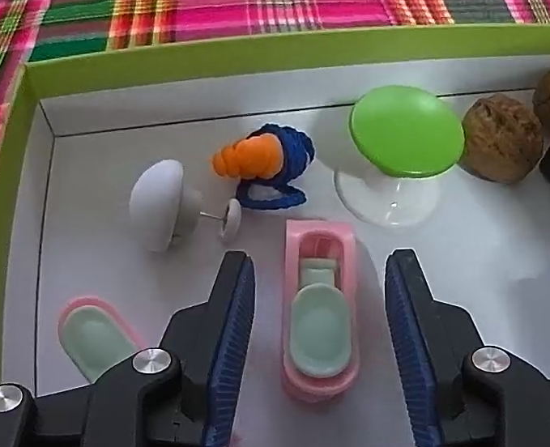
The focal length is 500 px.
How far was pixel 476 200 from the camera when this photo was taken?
158 millimetres

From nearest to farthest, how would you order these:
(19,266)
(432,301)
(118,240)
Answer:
(432,301) < (19,266) < (118,240)

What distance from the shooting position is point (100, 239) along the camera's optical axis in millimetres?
148

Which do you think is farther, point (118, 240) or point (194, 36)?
point (194, 36)

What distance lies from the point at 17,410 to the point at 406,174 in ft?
0.348

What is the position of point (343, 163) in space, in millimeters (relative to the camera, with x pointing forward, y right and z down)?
(162, 23, -20)

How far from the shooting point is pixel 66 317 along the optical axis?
0.111 m

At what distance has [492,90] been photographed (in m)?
0.181

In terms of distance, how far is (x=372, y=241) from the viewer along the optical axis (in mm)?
150

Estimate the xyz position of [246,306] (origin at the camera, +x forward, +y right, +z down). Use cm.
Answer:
(11.1, -0.6, 1.9)

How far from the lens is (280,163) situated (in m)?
0.144

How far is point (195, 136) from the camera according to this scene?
168mm

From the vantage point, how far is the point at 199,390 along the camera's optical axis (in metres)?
0.079

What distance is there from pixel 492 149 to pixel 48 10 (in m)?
0.206

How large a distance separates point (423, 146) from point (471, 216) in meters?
0.039

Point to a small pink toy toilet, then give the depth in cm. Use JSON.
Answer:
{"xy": [319, 309], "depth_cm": 11.6}

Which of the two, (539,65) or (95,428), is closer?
(95,428)

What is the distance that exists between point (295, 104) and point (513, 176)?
0.080 meters
